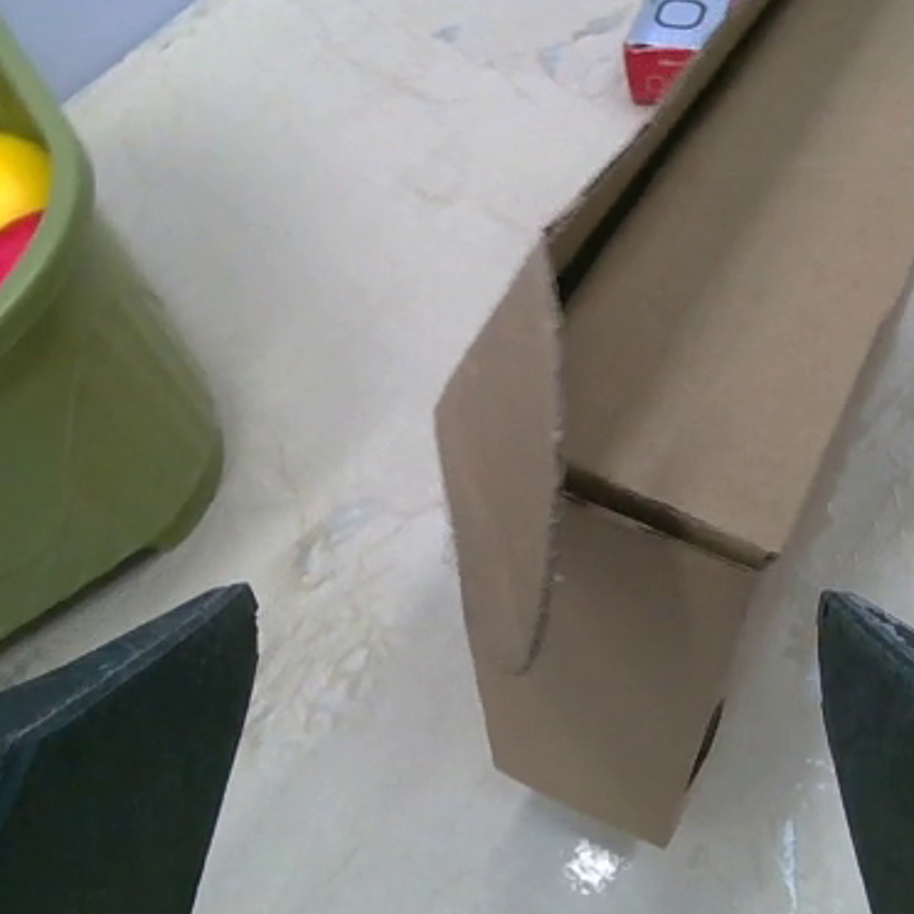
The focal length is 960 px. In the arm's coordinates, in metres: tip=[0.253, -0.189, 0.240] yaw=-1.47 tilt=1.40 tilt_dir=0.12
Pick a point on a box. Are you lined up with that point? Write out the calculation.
Box: at (654, 392)
Where the gripper would land if lowered straight down: (633, 825)
Offset right in the picture ≈ 0.020 m
Offset up in the picture ≈ 0.050 m
Picture right, in the arm's axes = (cos(yaw), sin(yaw)) = (cos(-1.47), sin(-1.47)) = (0.101, -0.995)
Picture up, in the arm's axes = (-sin(yaw), cos(yaw)) = (0.995, 0.101)
Move = offset right · picture right + offset up · picture up = 0.020 · (0.101, -0.995) + 0.050 · (0.995, 0.101) = (0.052, -0.015) m
Goal = tip + move = (0.253, -0.189) + (0.052, -0.015) = (0.305, -0.204) m
Length of the move = √(0.052² + (-0.015)²) = 0.054 m
Lined up (within 0.02 m)? 0.054 ≥ 0.02, so no
